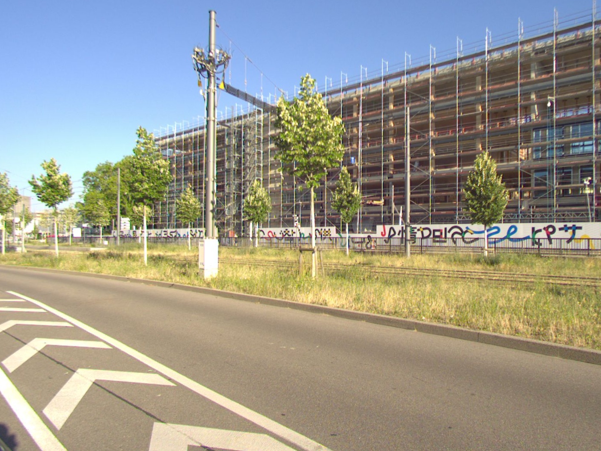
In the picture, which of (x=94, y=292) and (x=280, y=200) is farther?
(x=280, y=200)

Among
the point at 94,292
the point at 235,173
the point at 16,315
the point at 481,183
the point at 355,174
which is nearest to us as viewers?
the point at 16,315

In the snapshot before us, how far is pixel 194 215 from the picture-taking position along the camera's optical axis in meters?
44.2

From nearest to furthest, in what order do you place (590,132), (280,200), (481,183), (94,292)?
1. (94,292)
2. (481,183)
3. (590,132)
4. (280,200)

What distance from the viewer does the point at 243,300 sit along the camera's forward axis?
966 centimetres

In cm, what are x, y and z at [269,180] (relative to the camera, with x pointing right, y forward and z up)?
(-452, 6380, 648)

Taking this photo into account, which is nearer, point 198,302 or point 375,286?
point 198,302

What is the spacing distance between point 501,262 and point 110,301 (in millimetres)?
18713

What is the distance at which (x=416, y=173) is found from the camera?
49023mm

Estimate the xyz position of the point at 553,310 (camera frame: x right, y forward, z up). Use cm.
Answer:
(457, 745, -149)

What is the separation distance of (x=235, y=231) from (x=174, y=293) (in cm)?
5774

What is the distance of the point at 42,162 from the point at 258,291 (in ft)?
70.3

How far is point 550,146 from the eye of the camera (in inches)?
1483

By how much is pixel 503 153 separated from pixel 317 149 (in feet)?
150

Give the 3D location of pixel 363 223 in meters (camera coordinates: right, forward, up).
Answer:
(8.04, 53.96, 0.16)

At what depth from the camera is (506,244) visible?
116ft

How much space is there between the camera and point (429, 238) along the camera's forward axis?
132ft

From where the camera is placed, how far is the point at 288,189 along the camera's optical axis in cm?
6343

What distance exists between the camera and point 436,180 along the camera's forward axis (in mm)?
49389

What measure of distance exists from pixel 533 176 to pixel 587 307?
3723cm

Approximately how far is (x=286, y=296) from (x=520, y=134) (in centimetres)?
4139

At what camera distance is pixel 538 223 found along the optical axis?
111 feet

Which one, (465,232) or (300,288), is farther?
(465,232)
